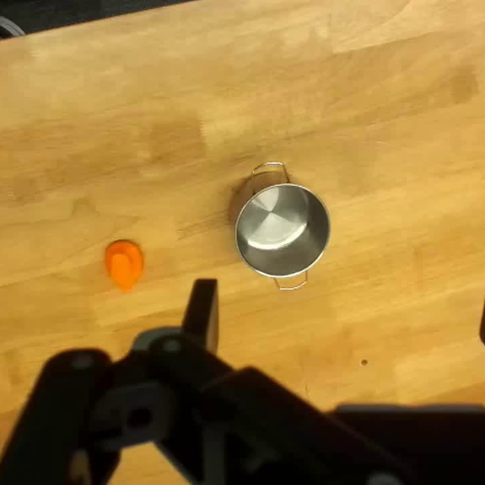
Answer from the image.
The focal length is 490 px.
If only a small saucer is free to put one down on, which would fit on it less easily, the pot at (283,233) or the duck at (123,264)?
The pot.
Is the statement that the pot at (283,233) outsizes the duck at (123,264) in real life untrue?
No.
